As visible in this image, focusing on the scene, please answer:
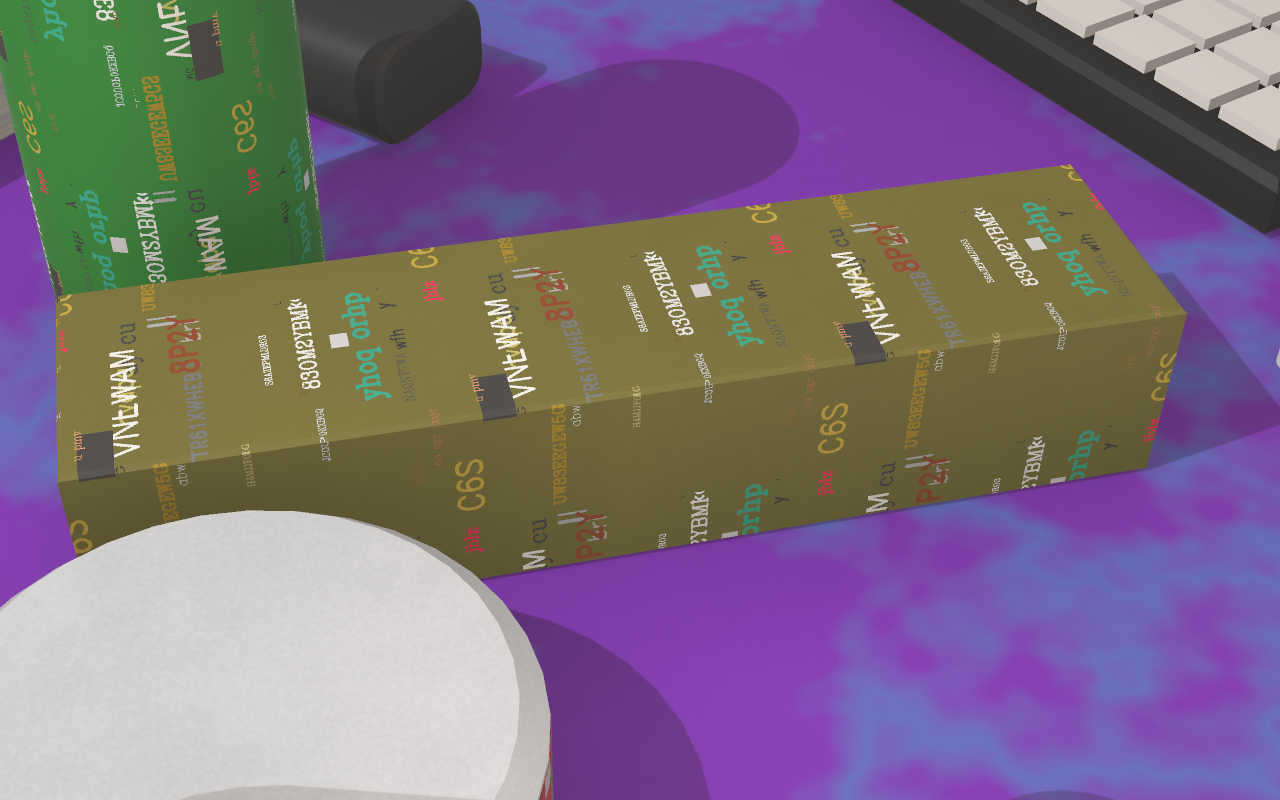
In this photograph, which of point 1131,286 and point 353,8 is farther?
point 353,8

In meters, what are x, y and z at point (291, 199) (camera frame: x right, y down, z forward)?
(-0.065, -0.037, 0.338)

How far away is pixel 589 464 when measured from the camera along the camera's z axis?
293 mm

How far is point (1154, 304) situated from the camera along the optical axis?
305 mm

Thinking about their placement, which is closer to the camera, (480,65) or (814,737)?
(814,737)

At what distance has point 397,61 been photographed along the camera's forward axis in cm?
39.3

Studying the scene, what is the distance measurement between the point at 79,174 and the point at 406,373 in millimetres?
76

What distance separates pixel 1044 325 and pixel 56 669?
16.3 centimetres

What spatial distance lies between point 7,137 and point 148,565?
0.608 ft

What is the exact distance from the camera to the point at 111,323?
0.974 feet

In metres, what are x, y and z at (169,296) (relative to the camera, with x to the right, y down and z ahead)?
(-0.079, -0.017, 0.303)

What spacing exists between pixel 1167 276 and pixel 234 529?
20.5 centimetres

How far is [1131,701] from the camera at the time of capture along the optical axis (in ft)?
0.940

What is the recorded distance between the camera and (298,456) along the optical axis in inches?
10.91

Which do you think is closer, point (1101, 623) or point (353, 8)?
point (1101, 623)

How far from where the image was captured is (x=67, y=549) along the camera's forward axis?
30.9cm

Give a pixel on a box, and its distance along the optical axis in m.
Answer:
(631,375), 0.289 m

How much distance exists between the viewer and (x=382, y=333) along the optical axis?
0.296 metres
